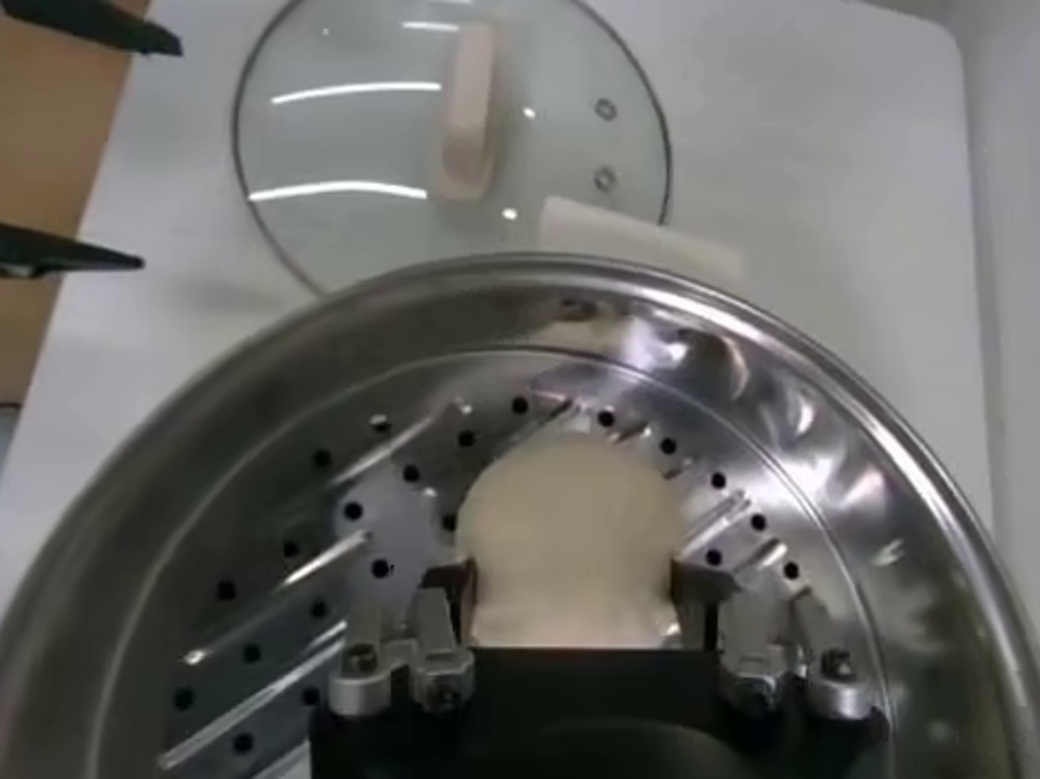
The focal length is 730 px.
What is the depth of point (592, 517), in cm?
23.8
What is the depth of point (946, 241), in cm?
52.9
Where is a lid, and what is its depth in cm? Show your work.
Position in the image: (416, 171)
Endpoints: (236, 161), (643, 77)
Size in pixels = √((643 − 236)² + (161 − 77)²) = 416 px
True size ≈ 28.1 cm
Depth = focal length × true size / size in pixels = 730 × 28.1 / 416 = 49.3 cm
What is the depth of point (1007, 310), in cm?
51.1
